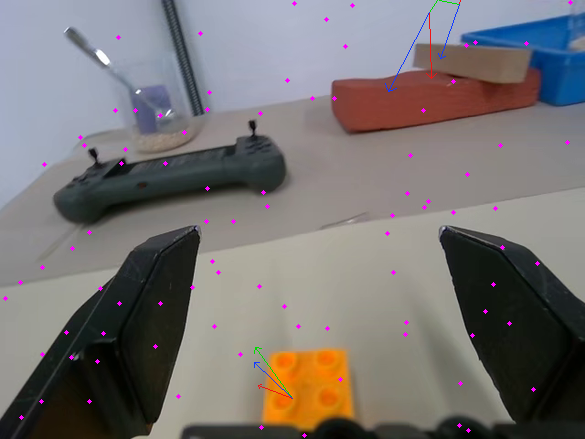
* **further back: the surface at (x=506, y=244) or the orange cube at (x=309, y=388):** the orange cube at (x=309, y=388)
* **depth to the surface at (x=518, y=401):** 7.0 centimeters
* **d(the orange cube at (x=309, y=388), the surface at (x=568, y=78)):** 45.5 centimeters
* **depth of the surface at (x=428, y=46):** 50.4 centimeters
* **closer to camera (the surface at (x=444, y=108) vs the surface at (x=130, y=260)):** the surface at (x=130, y=260)
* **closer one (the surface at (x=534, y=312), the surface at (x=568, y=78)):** the surface at (x=534, y=312)
